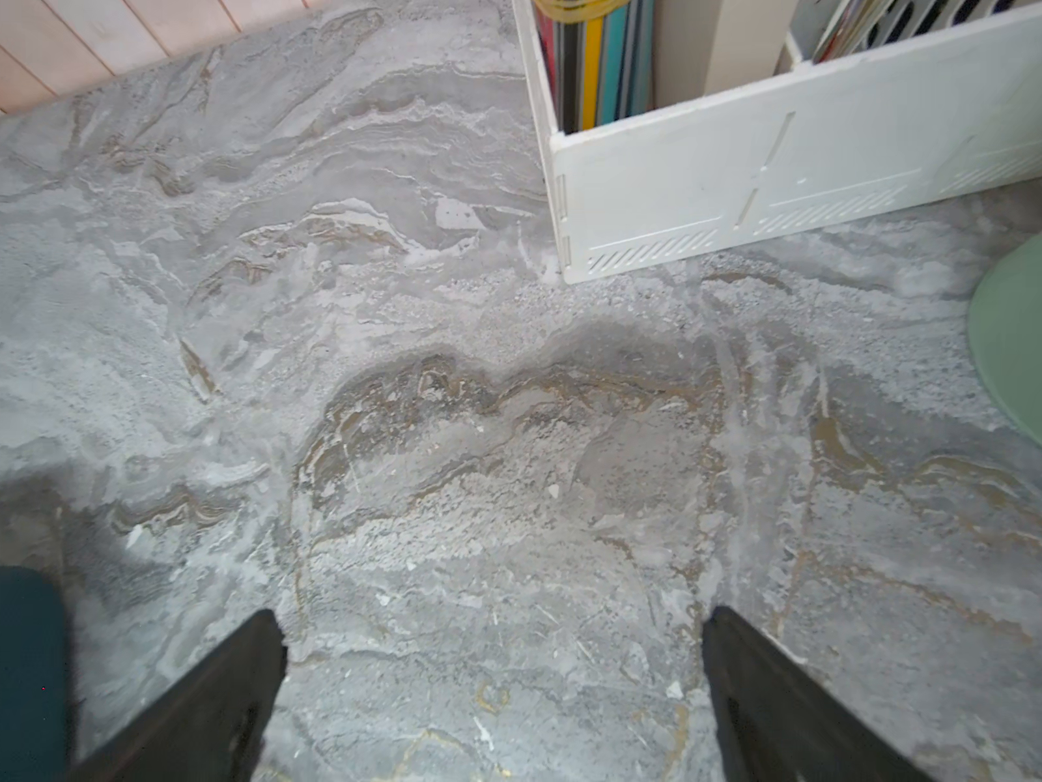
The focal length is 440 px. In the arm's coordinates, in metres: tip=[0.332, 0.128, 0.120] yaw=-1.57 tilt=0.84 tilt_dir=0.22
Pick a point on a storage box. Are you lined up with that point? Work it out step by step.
Storage box: at (1005, 99)
Spot straight below the gripper: (558, 596)
Offset right in the image ≈ 0.171 m
Offset up in the image ≈ 0.158 m
Image right, in the arm's axes = (cos(yaw), sin(yaw)) = (cos(-1.57), sin(-1.57)) = (0.001, -1.000)
Image up, in the arm's axes = (-sin(yaw), cos(yaw)) = (1.000, 0.001)
Move = offset right × image right + offset up × image up = 0.171 × (0.001, -1.000) + 0.158 × (1.000, 0.001) = (0.158, -0.171) m
New position = tip + move = (0.332, 0.128) + (0.158, -0.171) = (0.490, -0.043) m
Distance to move = √(0.158² + (-0.171)²) = 0.233 m
Lined up (within 0.02 m)? 0.233 ≥ 0.02, so no
